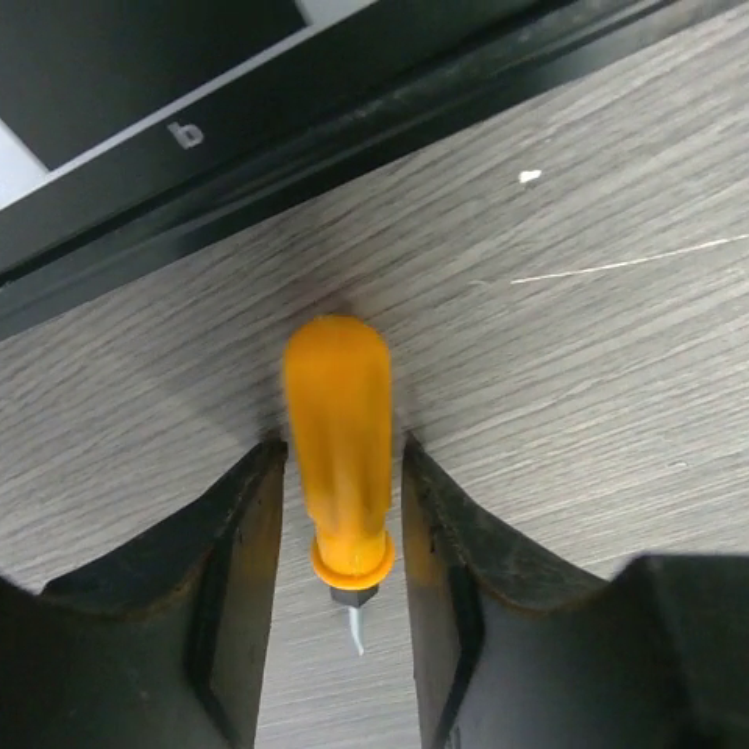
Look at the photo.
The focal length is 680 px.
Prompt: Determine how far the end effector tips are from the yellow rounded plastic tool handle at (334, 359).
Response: 4.1cm

